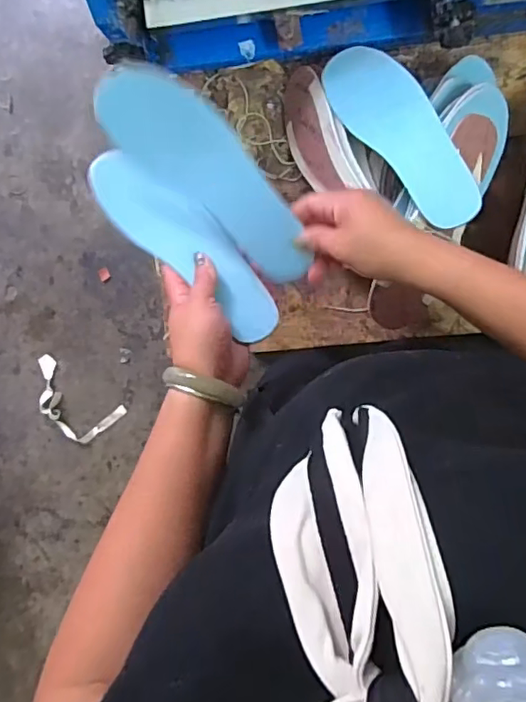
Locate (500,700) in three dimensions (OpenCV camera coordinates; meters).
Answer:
(0.064, 0.092, 0.163)

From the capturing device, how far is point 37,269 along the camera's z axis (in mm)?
1443

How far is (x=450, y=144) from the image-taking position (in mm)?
524

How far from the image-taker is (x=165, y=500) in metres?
0.429

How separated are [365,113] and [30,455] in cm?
128.1

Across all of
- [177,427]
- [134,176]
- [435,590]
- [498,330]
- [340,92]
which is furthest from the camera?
[340,92]

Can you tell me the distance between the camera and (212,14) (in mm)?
574

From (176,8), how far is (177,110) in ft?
0.674

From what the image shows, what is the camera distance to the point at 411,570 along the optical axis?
0.623ft

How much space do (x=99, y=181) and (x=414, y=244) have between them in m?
0.295

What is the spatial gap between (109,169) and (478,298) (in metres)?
0.344

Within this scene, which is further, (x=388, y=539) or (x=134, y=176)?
(x=134, y=176)

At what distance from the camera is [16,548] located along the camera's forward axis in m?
1.568

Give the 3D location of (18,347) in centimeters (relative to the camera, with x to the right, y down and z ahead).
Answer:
(-62.5, -2.1, 147.0)

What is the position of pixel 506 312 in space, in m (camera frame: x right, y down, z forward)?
(0.171, -0.029, 0.386)

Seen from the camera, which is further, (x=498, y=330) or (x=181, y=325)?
(x=181, y=325)

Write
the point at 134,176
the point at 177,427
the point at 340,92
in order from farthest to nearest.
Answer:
the point at 340,92 → the point at 134,176 → the point at 177,427

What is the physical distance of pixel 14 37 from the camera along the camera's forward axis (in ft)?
4.446

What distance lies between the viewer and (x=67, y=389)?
1474mm

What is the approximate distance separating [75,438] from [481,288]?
1285mm

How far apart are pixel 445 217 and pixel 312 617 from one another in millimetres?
423

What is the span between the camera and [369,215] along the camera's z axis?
1.413ft

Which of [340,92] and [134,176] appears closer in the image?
[134,176]
